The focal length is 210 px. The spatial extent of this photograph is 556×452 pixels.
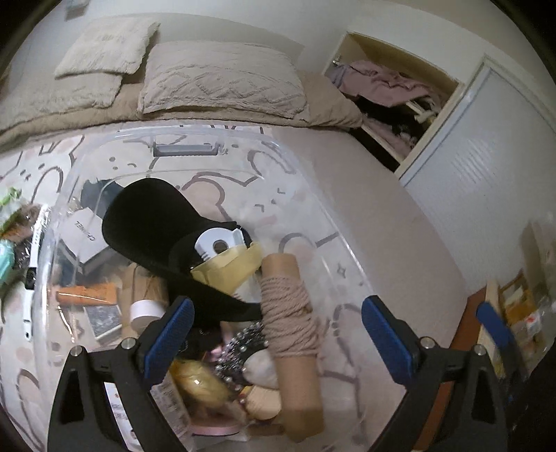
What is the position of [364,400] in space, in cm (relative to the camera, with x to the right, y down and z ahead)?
(15.3, 28.0, 26.8)

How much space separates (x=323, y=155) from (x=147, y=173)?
1.879 feet

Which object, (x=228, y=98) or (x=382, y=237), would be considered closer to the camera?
(x=382, y=237)

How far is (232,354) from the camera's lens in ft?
0.724

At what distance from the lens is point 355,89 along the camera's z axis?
2.975 feet

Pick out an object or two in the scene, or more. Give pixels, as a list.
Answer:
- clear container (305,180)

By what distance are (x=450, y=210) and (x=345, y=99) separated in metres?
0.753

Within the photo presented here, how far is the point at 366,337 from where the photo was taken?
1.155 feet

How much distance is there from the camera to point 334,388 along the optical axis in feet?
0.900

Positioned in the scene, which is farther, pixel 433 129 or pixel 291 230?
pixel 433 129

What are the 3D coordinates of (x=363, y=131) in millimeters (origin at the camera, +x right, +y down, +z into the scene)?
(494, -604, 1023)

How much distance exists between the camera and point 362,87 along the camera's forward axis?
87.0 centimetres

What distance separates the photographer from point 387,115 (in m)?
0.893

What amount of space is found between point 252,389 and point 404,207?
82.7 centimetres

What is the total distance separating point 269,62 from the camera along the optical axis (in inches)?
27.56

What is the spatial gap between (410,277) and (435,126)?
698mm

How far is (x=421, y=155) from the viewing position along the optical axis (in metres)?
0.759

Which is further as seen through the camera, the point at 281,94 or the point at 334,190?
the point at 281,94
